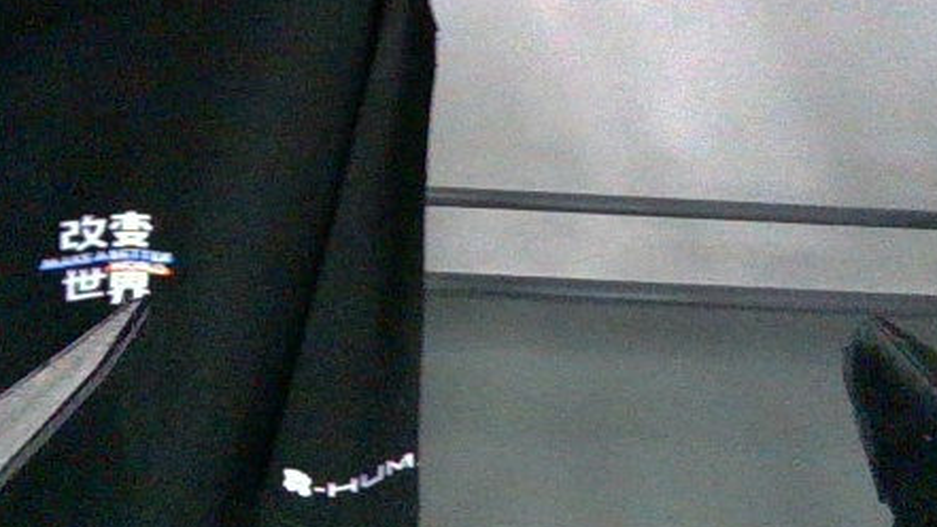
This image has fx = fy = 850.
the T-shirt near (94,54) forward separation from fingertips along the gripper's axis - 19.5 cm
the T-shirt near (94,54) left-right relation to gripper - Left
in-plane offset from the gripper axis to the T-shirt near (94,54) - Left 12.1 cm, then down 4.2 cm
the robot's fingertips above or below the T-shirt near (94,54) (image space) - Below
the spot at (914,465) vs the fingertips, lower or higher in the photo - Lower
